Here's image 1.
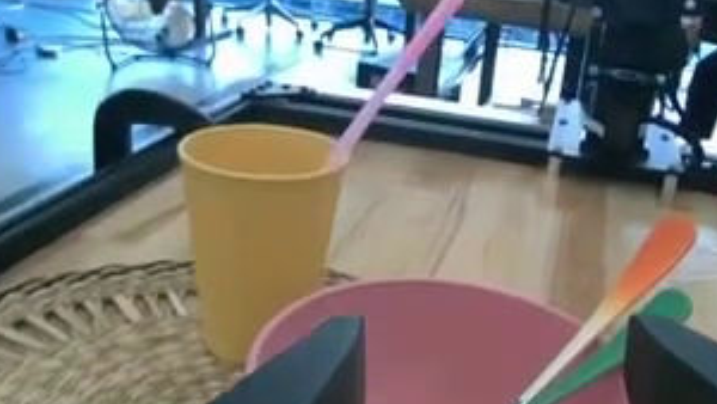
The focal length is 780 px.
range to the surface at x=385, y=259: 0.53 m
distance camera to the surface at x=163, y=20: 4.25 m
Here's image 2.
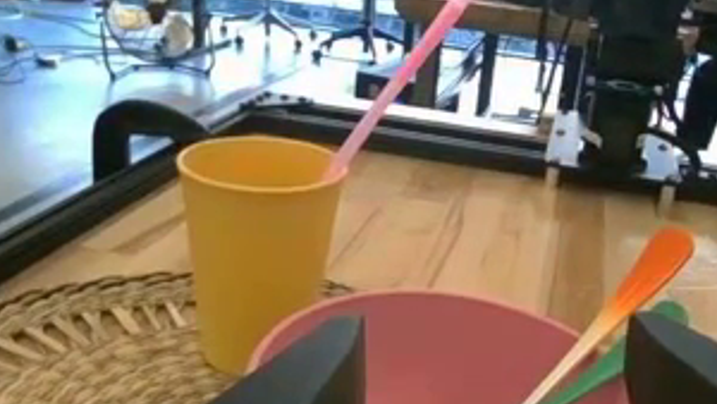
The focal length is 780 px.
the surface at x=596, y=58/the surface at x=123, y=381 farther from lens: the surface at x=596, y=58
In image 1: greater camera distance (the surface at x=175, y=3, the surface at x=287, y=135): the surface at x=175, y=3
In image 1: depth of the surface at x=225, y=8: 4.58 m
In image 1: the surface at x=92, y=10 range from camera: 4.77 m
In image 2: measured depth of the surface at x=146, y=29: 4.45 m
